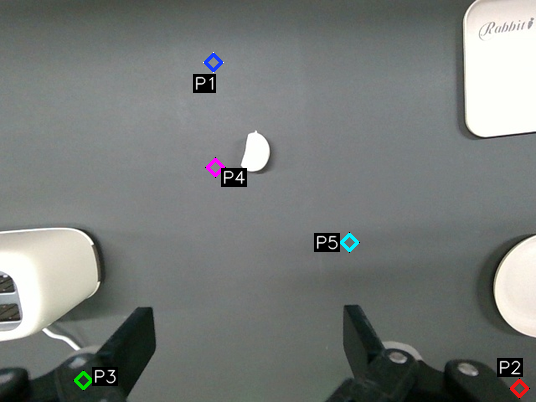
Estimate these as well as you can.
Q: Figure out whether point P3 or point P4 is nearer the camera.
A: Point P3.
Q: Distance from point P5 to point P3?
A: It comes to 53.0 centimetres.
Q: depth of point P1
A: Somewhere near 54.4 centimetres.
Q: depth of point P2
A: Maybe 62.4 centimetres.
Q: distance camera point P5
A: 58.6 centimetres from the camera.
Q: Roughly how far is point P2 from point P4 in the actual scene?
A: ~71.5 centimetres
